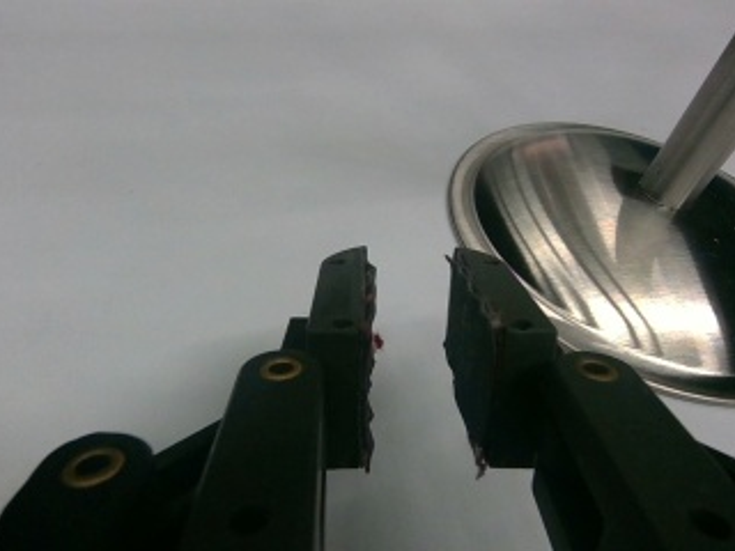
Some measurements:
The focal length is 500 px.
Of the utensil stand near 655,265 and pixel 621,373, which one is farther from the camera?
That's the utensil stand near 655,265.
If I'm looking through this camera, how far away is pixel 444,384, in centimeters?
Looks like 13.7 cm.
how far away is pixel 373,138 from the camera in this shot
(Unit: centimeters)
It's about 21.4 cm away.
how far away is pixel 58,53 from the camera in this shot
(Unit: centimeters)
It's about 23.1 cm away.
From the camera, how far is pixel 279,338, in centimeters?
Its depth is about 14.0 cm.
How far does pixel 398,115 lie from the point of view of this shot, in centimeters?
Maybe 23.0 cm.
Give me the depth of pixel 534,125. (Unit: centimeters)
It's 23.6 cm away.
